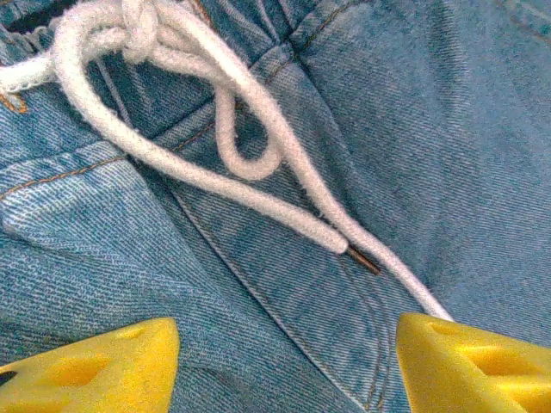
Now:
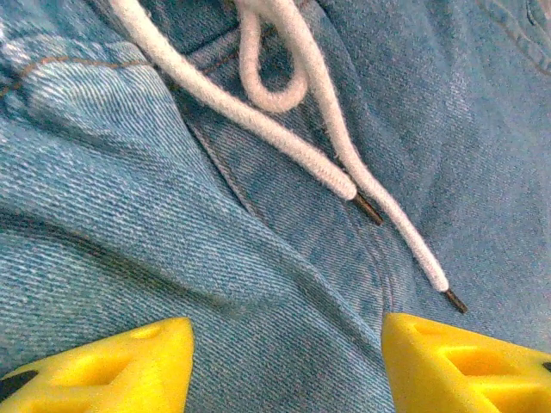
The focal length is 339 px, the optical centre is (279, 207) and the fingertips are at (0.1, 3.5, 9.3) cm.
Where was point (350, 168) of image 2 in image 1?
[338, 225]
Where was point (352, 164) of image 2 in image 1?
[339, 222]
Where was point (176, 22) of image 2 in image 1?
[157, 100]
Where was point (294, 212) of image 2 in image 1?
[280, 268]
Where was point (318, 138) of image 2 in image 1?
[304, 198]
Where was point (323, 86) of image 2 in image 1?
[293, 158]
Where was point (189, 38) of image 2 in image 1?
[170, 113]
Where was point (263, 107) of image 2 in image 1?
[240, 176]
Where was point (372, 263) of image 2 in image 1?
[367, 314]
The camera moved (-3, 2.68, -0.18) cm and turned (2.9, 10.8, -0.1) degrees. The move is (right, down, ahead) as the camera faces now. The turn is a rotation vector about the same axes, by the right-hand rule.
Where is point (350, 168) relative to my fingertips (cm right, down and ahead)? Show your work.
Match in image 1: (338, 225)
Lens distortion: small
With the camera's turn undone = (338, 225) rotated by (-2.9, -10.8, 0.1) degrees = (274, 242)
Shift in x = 274 - 350 = -76 px
Pixels from centre = 274 - 279 = -5 px
Depth = (focal length * move right - pixels from centre * move ahead) / shift = (339 * (-3) - (-5) * (-0.18)) / (-76) = (-1017 - 0.9) / (-76) = -1017.9 / (-76) = 13.4 cm
Right of the camera = (x - centre x) * depth / focal length = (350 - 279) * 13.4 / 339 = 2.8 cm
Down from the camera = (y - centre y) * depth / focal length = (168 - 207) * 13.4 / 339 = -1.5 cm
From the fingertips = (right, down, depth) - fingertips = (2.8, -1.5, 13.4) - (0.1, 3.5, 9.3) = (2.7, -5.0, 4.1) cm
Would the fingertips close on that exact spot? no
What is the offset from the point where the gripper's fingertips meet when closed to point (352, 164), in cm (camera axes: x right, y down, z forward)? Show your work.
Match in image 1: (339, 222)
Lens distortion: small
With the camera's turn undone = (339, 222) rotated by (-2.9, -10.8, 0.1) degrees = (275, 239)
Shift in x = 275 - 352 = -77 px
Pixels from centre = 275 - 279 = -4 px
Depth = (focal length * move right - pixels from centre * move ahead) / shift = (339 * (-3) - (-4) * (-0.18)) / (-77) = (-1017 - 0.72) / (-77) = -1017.72 / (-77) = 13.2 cm
Right of the camera = (x - centre x) * depth / focal length = (352 - 279) * 13.2 / 339 = 2.8 cm
Down from the camera = (y - centre y) * depth / focal length = (164 - 207) * 13.2 / 339 = -1.7 cm
From the fingertips = (right, down, depth) - fingertips = (2.8, -1.7, 13.2) - (0.1, 3.5, 9.3) = (2.7, -5.2, 3.9) cm
Would the fingertips close on that exact spot? no
